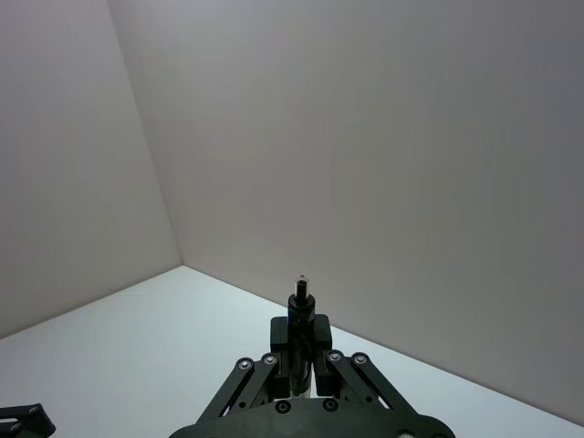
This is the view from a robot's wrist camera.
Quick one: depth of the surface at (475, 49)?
approx. 30.0 cm
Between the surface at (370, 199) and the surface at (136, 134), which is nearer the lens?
the surface at (370, 199)
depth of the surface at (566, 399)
approx. 34.5 cm
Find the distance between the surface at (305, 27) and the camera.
approx. 42.0 cm
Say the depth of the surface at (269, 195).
approx. 58.6 cm
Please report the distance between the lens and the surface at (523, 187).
approx. 31.0 cm
